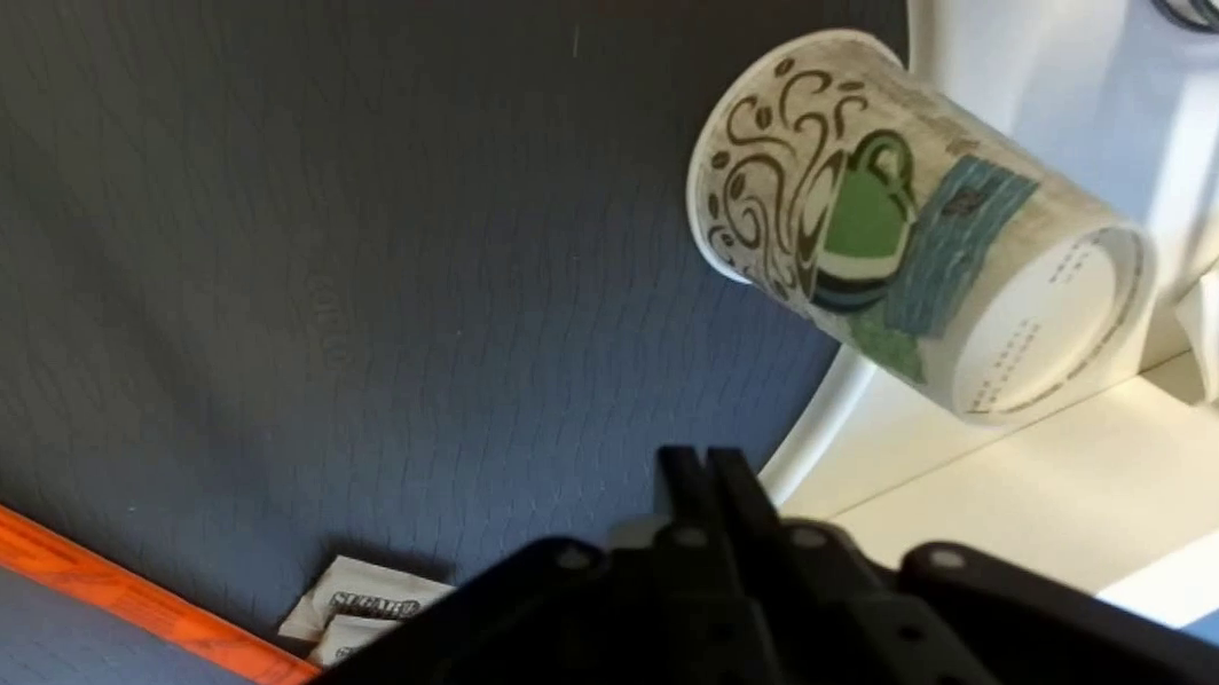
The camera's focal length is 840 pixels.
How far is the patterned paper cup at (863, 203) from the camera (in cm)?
24.3
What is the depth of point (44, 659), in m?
0.294
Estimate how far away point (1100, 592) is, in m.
0.409
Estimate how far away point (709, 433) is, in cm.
35.5
